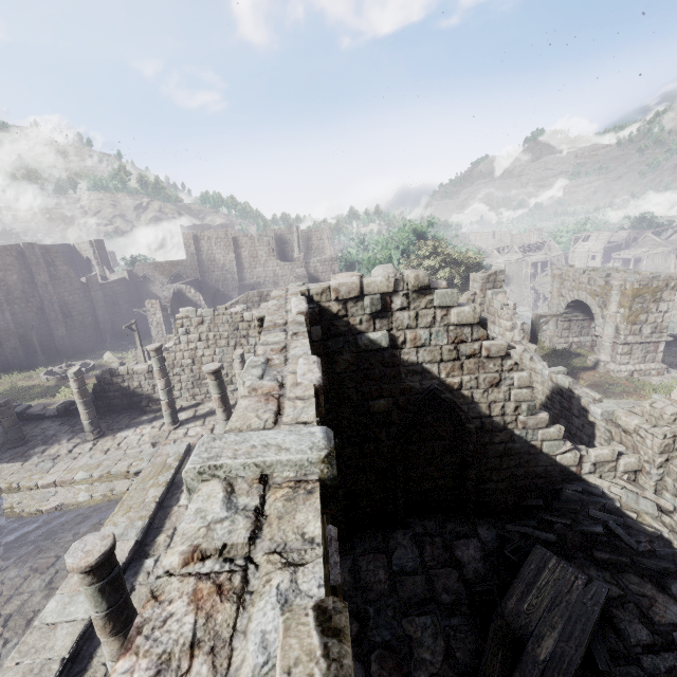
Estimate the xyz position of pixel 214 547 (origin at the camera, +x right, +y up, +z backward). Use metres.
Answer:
(-0.49, -0.82, -1.33)

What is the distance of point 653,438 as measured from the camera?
29.3 feet

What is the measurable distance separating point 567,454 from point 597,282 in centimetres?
1755

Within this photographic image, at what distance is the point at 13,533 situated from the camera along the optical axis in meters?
10.7

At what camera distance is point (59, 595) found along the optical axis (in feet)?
26.1

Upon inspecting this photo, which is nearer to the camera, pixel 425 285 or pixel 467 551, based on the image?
pixel 425 285

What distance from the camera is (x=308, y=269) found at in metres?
48.1

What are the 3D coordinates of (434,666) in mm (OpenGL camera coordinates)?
(1833, -6288, -6480)

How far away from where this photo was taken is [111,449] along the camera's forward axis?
14.4 meters

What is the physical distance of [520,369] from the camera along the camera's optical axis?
27.2ft

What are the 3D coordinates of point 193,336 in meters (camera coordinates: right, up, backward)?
(-7.32, 0.08, -17.05)

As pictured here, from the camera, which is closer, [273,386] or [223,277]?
[273,386]

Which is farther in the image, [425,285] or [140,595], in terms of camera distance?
[140,595]

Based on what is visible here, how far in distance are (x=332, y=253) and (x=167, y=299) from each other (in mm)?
23226

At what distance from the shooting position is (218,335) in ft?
56.5

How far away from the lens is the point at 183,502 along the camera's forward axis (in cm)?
1094

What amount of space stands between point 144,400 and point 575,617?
18656 millimetres

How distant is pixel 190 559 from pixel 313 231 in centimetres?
5754

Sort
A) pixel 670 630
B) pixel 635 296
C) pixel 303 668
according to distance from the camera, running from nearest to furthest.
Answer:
pixel 303 668
pixel 670 630
pixel 635 296

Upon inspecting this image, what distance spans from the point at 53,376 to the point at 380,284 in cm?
3437

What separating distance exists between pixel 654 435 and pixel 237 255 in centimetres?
4576

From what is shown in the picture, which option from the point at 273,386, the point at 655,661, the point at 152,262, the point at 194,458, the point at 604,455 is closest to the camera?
the point at 194,458

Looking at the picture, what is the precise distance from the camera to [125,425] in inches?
639
